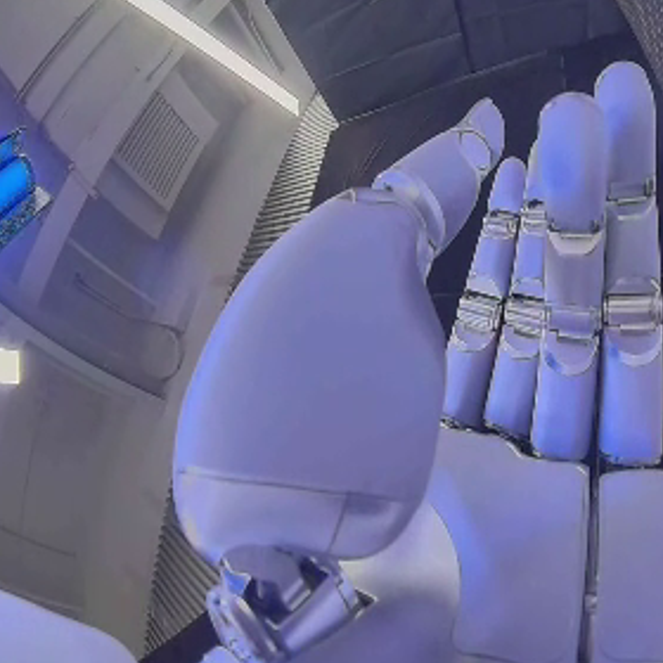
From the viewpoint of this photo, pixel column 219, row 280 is 186.8 centimetres away.
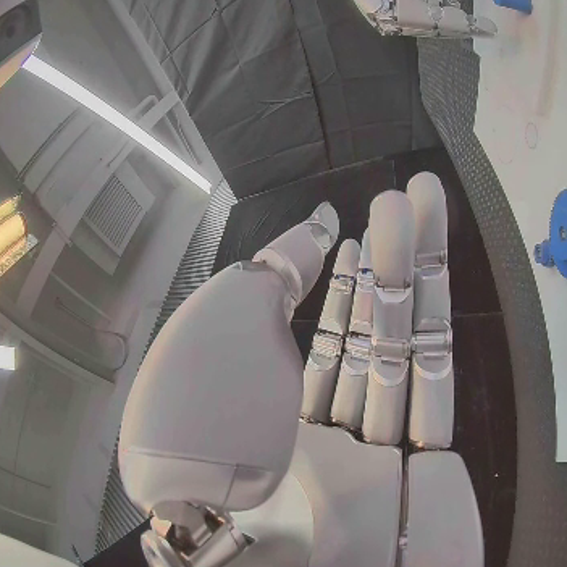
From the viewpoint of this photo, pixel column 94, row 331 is 124.1 centimetres away.
